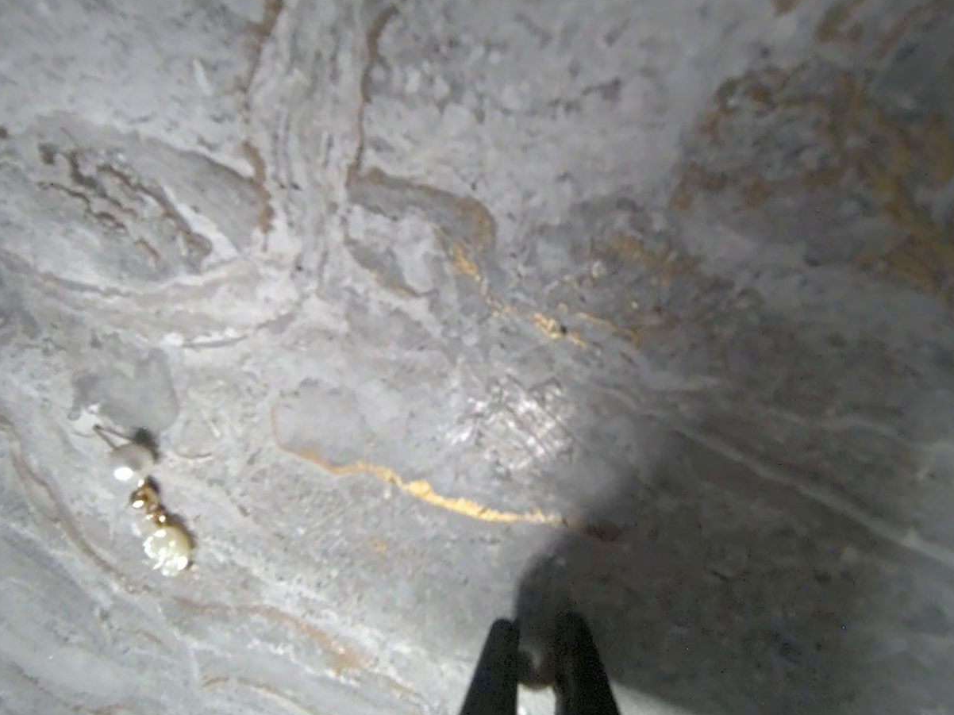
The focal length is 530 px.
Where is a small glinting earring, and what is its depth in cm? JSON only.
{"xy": [131, 460], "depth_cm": 12.1}
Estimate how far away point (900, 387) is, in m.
0.069
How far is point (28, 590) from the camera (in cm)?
15.2
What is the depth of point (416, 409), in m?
0.093
